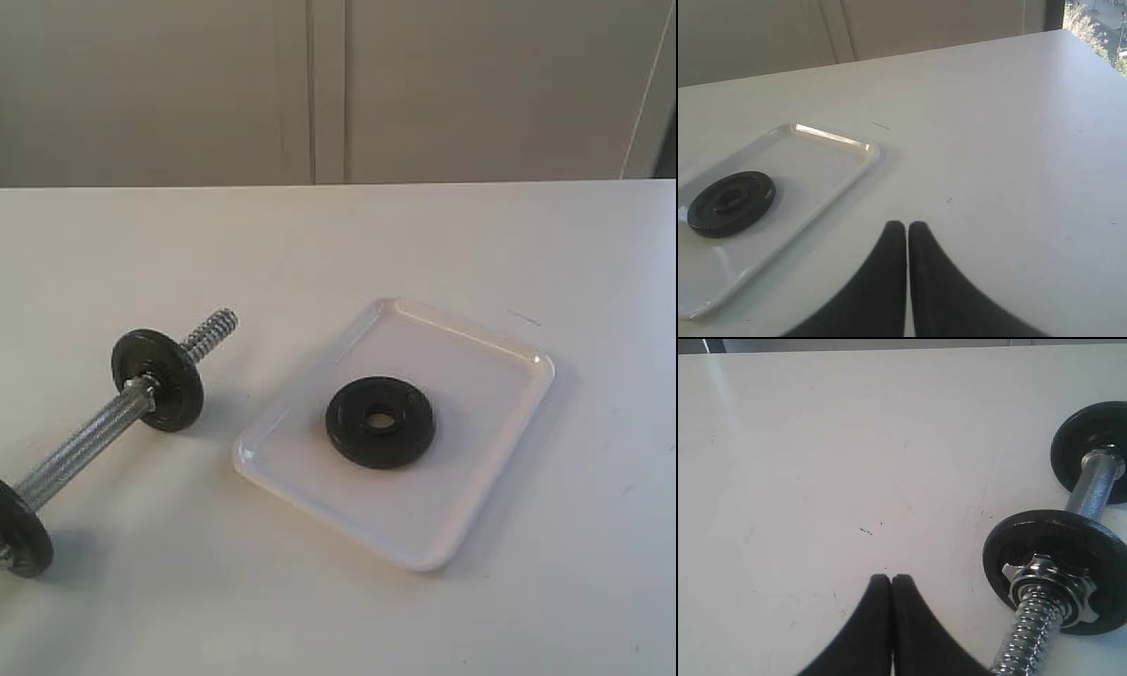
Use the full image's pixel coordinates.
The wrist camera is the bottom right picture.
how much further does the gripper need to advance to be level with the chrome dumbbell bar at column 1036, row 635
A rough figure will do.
5 cm

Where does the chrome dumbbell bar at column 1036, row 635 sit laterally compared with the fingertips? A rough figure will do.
7 cm to the right

